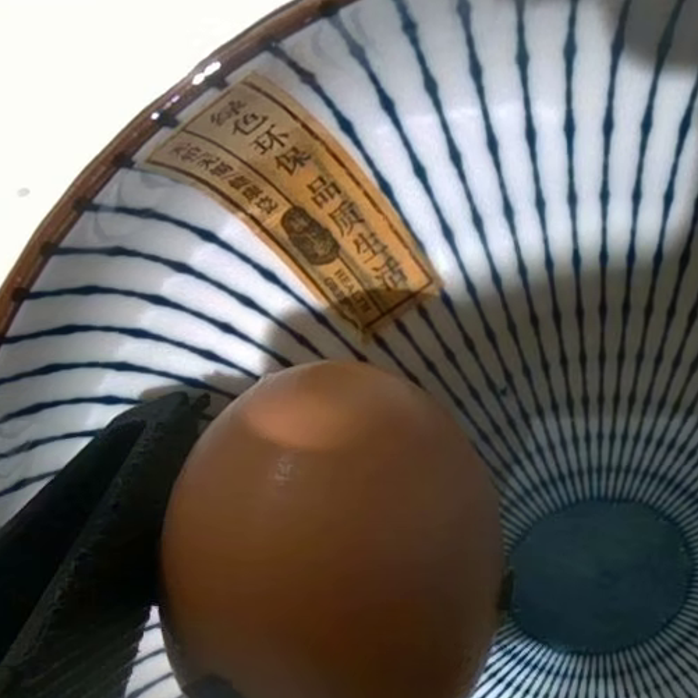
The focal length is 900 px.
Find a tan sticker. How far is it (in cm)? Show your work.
Pixel: (254, 151)
Edge pixels: (198, 114), (426, 295)
Size in pixels = √((426 − 198)² + (295 − 114)²) = 291 px
Physical size ≈ 3.6 cm
Distance from the camera = focal length × physical size / size in pixels = 900 × 3.6 / 291 = 11.1 cm
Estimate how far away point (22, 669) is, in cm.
7.7
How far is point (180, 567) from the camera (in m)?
0.098
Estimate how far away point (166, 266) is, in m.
0.120
